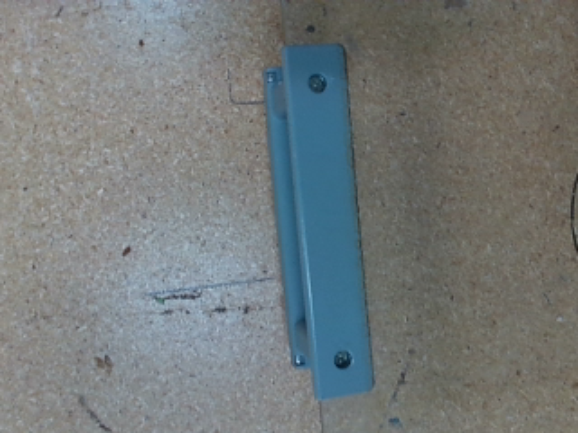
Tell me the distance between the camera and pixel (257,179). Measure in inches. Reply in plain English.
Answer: Relative to the camera, pixel (257,179) sits at a depth of 10 in.
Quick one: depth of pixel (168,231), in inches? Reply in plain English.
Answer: The depth of pixel (168,231) is 10 in.
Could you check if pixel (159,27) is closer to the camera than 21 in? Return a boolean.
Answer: True
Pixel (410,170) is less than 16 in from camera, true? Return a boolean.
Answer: True
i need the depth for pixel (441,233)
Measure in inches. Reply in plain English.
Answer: The camera depth at pixel (441,233) is 11 in.
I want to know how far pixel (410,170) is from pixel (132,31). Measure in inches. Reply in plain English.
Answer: Pixel (410,170) and pixel (132,31) are 6 in apart.
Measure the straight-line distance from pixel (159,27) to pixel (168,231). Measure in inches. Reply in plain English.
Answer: distance from pixel (159,27) to pixel (168,231) is roughly 4 in
